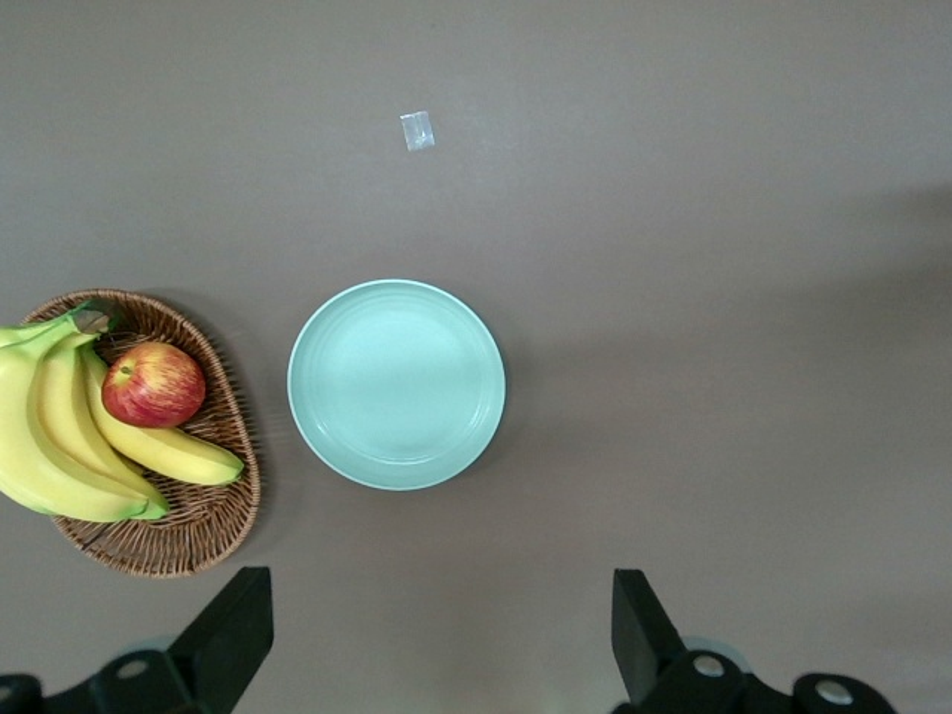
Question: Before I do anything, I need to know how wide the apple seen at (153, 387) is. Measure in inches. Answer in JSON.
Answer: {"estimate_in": 3.0}

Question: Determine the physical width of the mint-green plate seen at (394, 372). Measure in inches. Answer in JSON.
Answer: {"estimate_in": 7.7}

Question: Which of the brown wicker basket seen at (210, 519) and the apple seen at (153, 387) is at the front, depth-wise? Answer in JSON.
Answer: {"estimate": "apple"}

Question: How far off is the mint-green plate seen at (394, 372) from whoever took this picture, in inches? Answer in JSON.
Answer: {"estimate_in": 21.3}

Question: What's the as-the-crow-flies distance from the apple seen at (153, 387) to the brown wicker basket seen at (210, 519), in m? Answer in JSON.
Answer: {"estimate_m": 0.164}

